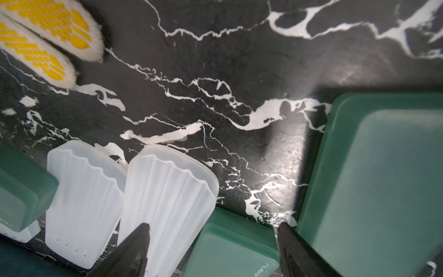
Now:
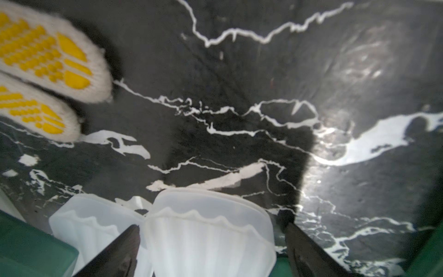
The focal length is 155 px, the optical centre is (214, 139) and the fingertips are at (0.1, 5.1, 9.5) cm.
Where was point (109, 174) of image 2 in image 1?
[92, 121]
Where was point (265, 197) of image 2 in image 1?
[203, 151]
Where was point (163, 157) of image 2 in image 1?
[134, 110]
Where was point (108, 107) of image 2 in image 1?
[98, 66]
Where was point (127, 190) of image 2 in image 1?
[105, 136]
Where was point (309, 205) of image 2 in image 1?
[232, 160]
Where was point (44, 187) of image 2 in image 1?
[36, 127]
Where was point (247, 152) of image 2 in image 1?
[191, 114]
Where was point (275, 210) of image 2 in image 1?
[210, 163]
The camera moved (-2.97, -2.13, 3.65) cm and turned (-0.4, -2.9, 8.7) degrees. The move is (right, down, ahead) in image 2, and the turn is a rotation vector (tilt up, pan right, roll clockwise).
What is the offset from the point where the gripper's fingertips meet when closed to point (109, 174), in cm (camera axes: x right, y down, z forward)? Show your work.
Same point in image 1: (92, 121)
Lens distortion: small, but non-square pixels can throw off triangulation
Depth ≈ 10.2 cm
Right of the camera ≈ -6.9 cm
Down from the camera ≈ 2.1 cm
Offset = (right, down, depth) - fingertips = (-6.9, 2.1, 10.2) - (0.1, 5.1, 9.5) = (-7.0, -3.0, 0.7) cm
If I closed now, would that point be between the fingertips? no
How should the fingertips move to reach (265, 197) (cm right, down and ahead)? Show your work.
Same point in image 1: (203, 151)
Lens distortion: small
Corrected for the turn = (203, 151) rotated by (0.4, 2.9, -8.7) degrees = (213, 151)
Shift in x = 213 - 265 = -52 px
Pixels from centre = 213 - 214 = -1 px
Depth = (focal length * move right - pixels from centre * move ahead) / shift = (155 * (-2.97) - (-1) * 3.65) / (-52) = (-460.35 - (-3.65)) / (-52) = -456.7 / (-52) = 8.8 cm
Right of the camera ≈ 2.9 cm
Down from the camera ≈ 3.1 cm
Offset = (right, down, depth) - fingertips = (2.9, 3.1, 8.8) - (0.1, 5.1, 9.5) = (2.8, -2.0, -0.7) cm
If I closed now, would that point be between the fingertips? no
